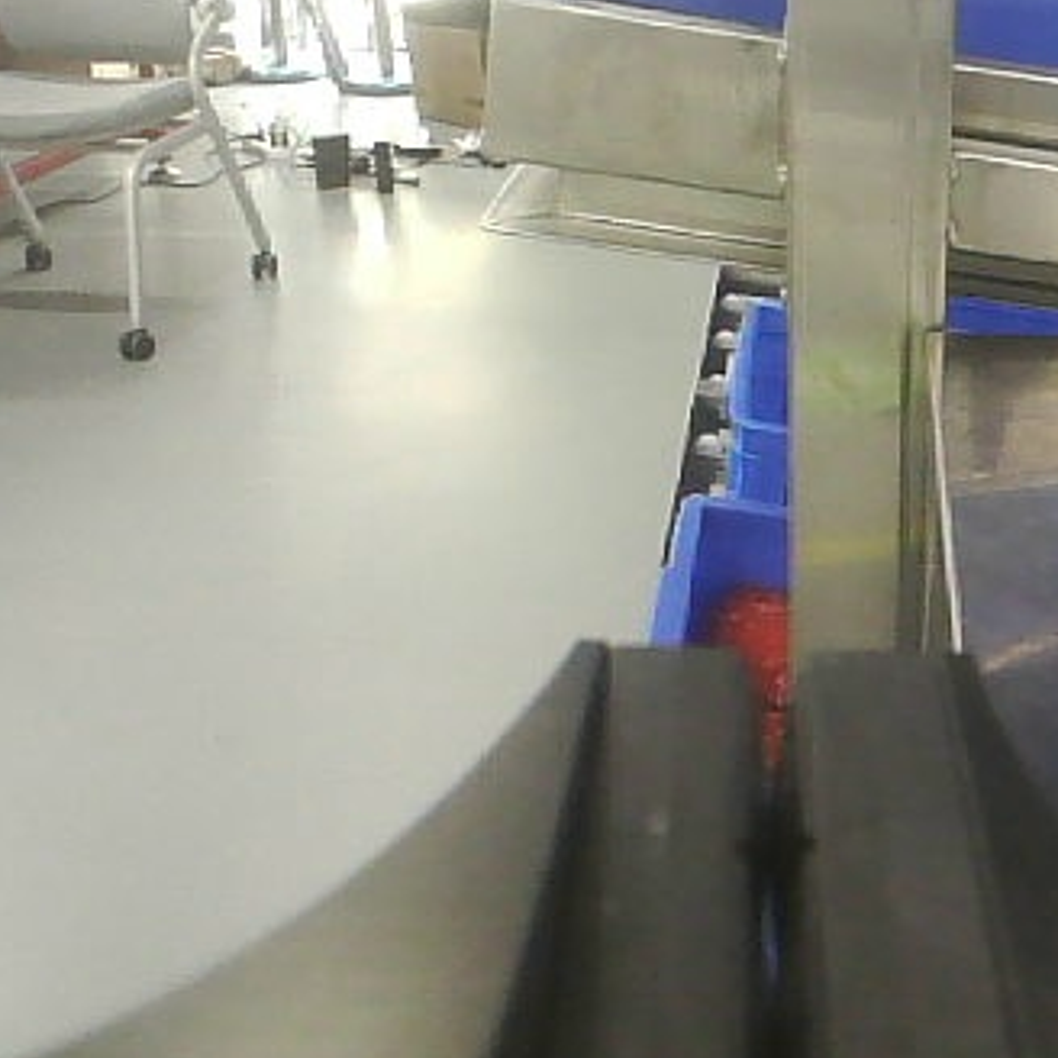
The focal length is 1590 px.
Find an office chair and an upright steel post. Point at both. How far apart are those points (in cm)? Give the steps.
Office chair: pixel (85, 1), depth ≈ 280.9 cm
Upright steel post: pixel (869, 162), depth ≈ 60.4 cm
Difference in the image plane ≈ 130.8 cm
Depth difference = 280.9 - 60.4 = 220.5 cm
Total distance = √(difference in the image plane² + depth difference²) = √(130.8² + 220.5²) = 256.4 cm
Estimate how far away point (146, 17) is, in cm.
280.2
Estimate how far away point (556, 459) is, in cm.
231.5
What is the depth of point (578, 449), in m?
2.36
